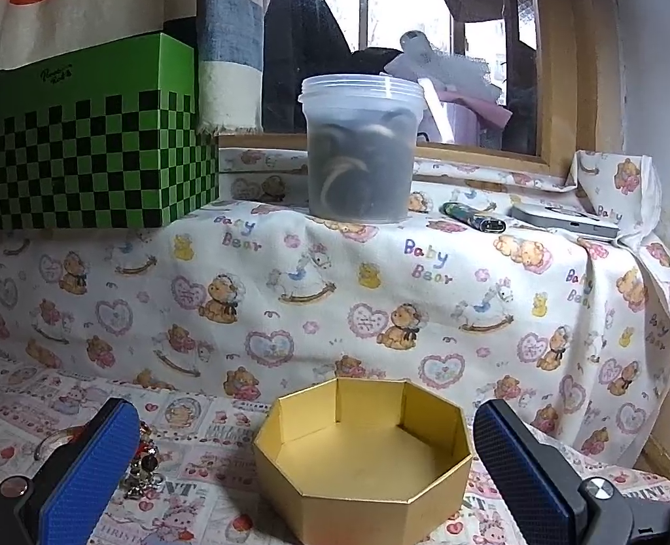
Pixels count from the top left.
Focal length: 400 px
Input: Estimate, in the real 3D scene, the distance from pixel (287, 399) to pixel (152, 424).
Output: 0.107 m
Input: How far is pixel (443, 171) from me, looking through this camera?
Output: 0.360 m
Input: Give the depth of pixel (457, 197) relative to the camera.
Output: 0.358 m
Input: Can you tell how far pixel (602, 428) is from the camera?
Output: 0.305 m
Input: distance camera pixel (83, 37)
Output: 0.296 m
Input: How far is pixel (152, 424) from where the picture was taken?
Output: 0.258 m
